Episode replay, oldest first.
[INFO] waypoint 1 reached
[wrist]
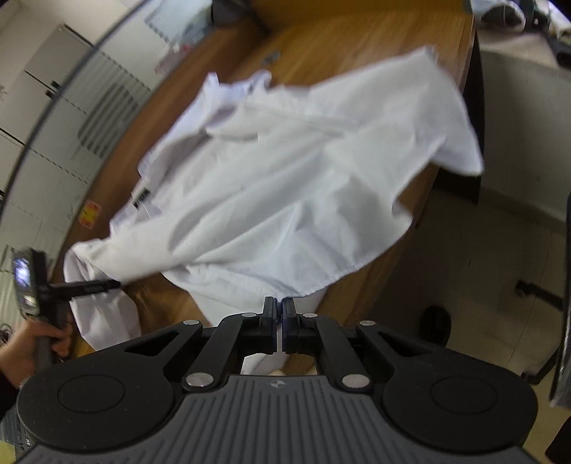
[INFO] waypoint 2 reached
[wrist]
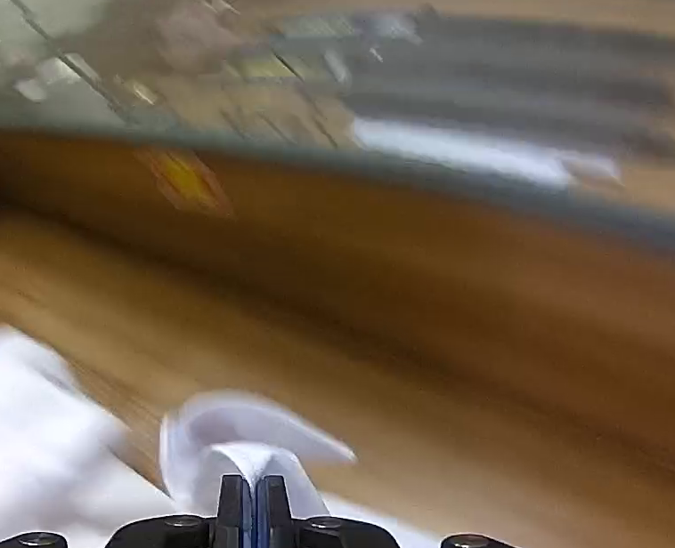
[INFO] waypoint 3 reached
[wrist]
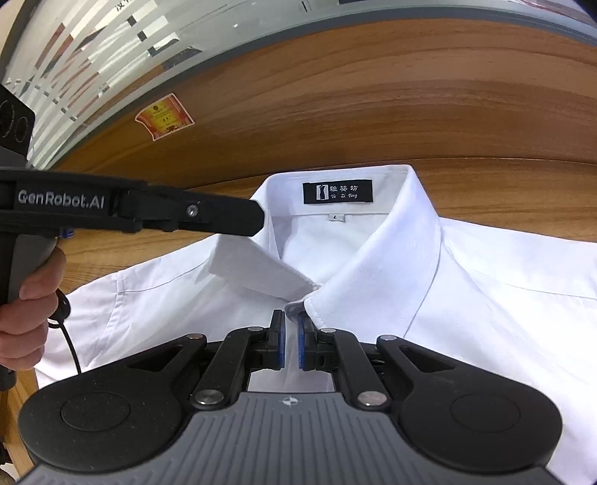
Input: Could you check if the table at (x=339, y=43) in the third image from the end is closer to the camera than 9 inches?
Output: No
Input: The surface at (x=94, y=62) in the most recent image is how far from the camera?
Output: It's 7.3 inches away.
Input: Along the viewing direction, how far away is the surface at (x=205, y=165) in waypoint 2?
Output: It's 15.7 inches away.
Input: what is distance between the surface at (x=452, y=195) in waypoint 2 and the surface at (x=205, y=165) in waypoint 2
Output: Roughly 7.0 inches in a straight line.
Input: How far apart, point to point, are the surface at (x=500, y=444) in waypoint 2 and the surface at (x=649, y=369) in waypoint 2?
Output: Approximately 3.8 inches.
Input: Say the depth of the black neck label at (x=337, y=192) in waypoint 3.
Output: About 7.5 inches from the camera.
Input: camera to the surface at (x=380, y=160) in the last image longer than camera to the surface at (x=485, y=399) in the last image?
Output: Yes
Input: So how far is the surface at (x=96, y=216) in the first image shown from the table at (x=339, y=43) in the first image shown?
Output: Close to 26.5 inches.
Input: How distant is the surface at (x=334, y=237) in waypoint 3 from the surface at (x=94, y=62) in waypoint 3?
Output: Straight line: 11.9 inches.
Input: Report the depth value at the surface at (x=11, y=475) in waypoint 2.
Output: 11.5 inches or so.
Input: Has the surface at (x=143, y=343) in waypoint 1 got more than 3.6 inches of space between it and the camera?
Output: No
